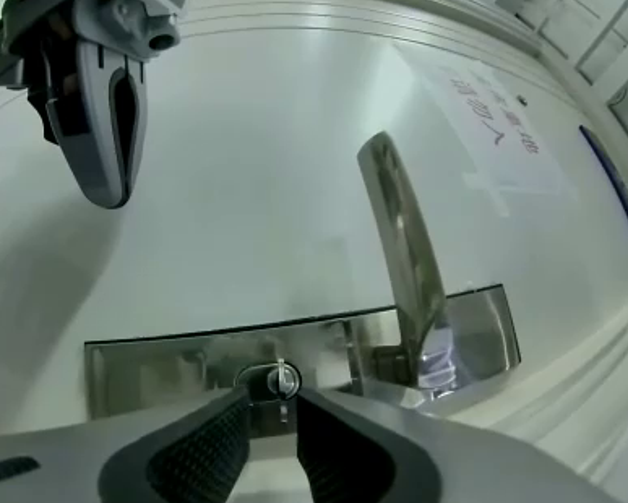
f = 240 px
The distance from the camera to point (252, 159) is 20.3 centimetres.
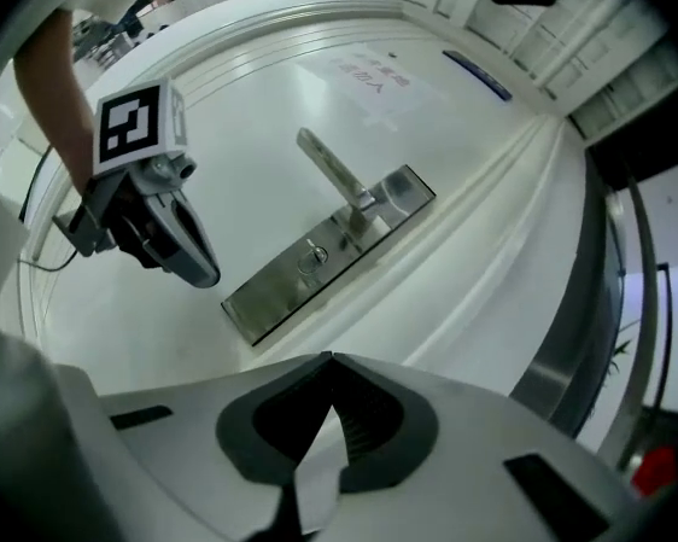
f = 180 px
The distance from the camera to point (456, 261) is 19.0 centimetres.
